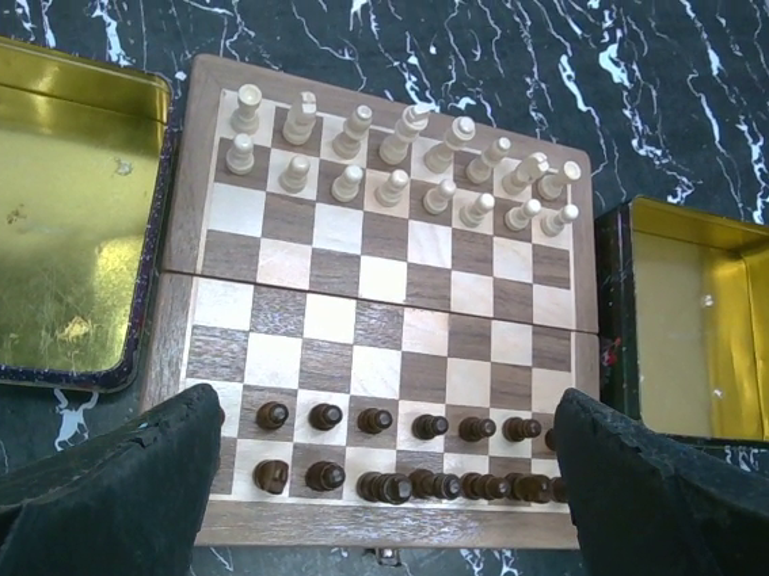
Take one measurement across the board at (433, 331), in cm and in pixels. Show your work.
Physical size: about 28.6 cm
Edges: (159, 293), (598, 354)
Apparent size = sqrt((598 - 159)^2 + (354 - 293)^2) = 443 px
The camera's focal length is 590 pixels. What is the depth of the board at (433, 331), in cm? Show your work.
Depth = focal length * physical size / apparent size = 590 * 28.6 / 443 = 38.1 cm
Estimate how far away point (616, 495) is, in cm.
10.7
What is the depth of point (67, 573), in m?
0.079
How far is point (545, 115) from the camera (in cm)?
47.0
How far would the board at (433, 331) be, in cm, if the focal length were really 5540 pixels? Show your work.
Depth = focal length * physical size / apparent size = 5540 * 28.6 / 443 = 357.7 cm
